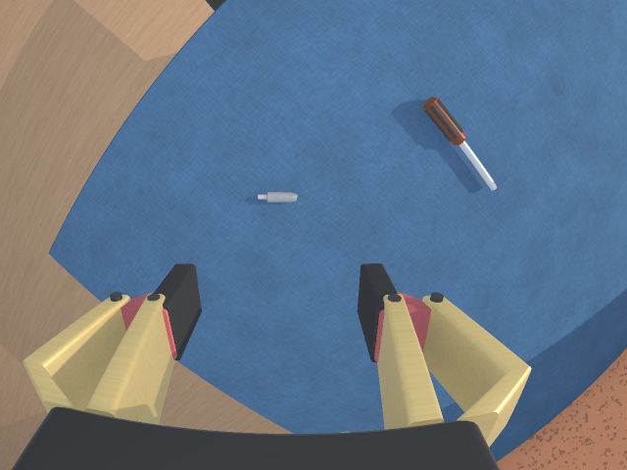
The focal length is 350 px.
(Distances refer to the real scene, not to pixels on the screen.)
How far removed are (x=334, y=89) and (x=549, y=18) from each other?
0.311m

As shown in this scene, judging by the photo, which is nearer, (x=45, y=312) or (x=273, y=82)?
(x=273, y=82)

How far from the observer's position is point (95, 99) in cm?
90.8

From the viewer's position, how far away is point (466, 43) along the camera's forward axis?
33.9 cm

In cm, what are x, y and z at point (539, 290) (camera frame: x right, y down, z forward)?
(34.1, 8.3, 45.3)

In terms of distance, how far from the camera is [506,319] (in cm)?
46.6

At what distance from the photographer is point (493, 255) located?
0.429m

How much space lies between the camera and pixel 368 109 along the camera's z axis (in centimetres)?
36.3

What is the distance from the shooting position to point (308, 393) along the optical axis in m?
0.491

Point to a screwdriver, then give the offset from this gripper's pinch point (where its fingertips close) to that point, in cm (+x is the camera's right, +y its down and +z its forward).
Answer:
(455, 134), offset (17.0, -13.3, 21.0)

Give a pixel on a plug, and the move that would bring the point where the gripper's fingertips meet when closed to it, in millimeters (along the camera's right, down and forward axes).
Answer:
(278, 197), offset (-23, -64, 236)

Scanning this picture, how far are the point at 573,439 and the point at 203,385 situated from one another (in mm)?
1266

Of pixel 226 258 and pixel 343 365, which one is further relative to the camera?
pixel 343 365

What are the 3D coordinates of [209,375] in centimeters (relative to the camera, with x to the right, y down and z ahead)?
(-15.2, 20.6, 47.4)

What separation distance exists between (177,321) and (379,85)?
33.0 cm

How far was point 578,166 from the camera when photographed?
0.392 m

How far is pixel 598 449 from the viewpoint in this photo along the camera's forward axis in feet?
1.438

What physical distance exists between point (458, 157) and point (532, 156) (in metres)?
0.111

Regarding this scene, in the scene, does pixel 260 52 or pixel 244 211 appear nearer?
pixel 260 52
